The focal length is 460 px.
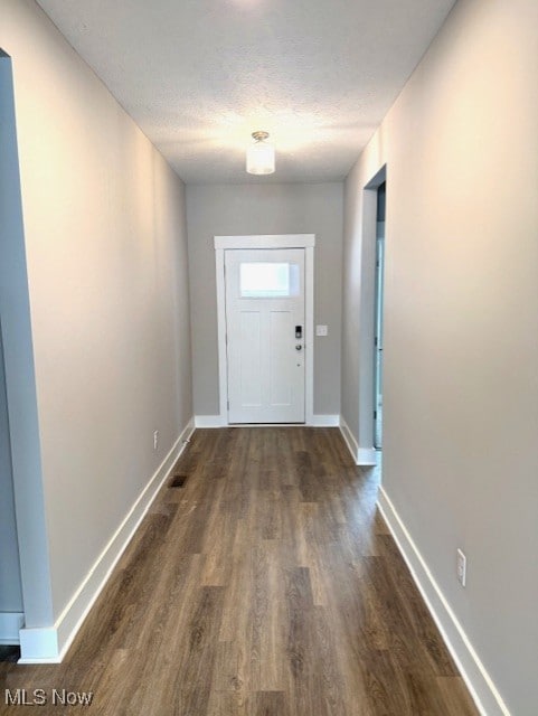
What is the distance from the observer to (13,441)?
5.39ft

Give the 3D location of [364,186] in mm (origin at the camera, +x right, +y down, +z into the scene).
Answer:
(720, -1300, 3463)

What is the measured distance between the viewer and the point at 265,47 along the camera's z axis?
6.55 feet

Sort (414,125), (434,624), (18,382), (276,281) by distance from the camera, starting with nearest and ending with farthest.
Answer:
(18,382) < (434,624) < (414,125) < (276,281)

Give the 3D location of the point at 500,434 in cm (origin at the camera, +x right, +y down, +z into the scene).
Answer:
(71, 23, 140)

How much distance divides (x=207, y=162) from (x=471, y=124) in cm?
258

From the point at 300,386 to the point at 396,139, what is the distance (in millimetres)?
2750

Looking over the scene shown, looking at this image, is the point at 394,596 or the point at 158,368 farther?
the point at 158,368

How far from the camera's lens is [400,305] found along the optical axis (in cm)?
252

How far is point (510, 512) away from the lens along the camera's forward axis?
134 centimetres

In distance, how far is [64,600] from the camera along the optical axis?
1830 millimetres

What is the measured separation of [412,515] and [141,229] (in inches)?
92.1

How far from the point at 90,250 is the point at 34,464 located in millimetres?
999

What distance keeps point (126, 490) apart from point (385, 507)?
156 cm

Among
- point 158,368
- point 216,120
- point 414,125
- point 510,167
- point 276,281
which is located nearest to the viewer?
point 510,167

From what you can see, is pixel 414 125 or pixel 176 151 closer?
pixel 414 125

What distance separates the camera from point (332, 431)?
4.68 meters

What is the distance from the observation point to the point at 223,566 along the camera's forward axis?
7.67 ft

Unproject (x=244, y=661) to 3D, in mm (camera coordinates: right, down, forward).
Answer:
(-93, 1145, 1724)

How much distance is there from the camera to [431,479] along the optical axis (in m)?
2.03

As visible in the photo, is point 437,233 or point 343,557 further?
point 343,557

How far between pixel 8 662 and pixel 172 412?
2.24 metres

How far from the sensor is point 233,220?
4582mm
